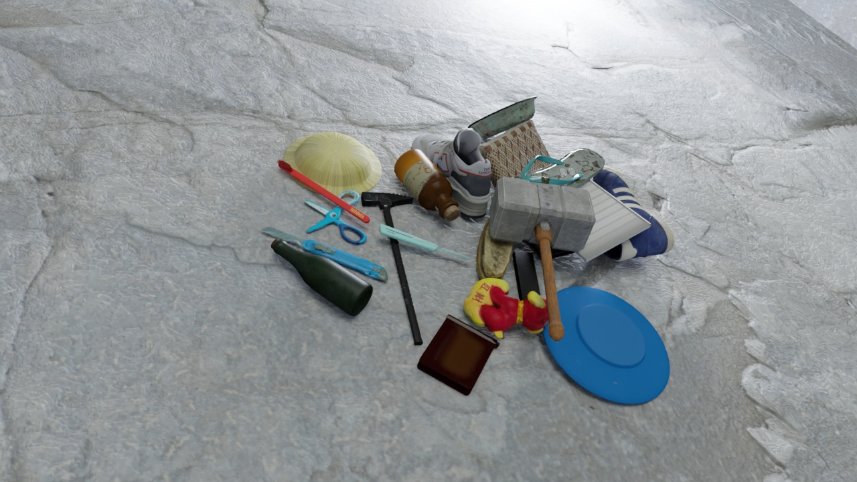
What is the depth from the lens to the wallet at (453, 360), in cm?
91.2
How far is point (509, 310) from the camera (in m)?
0.926
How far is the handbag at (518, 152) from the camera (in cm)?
123.3
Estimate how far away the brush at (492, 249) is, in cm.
107.9
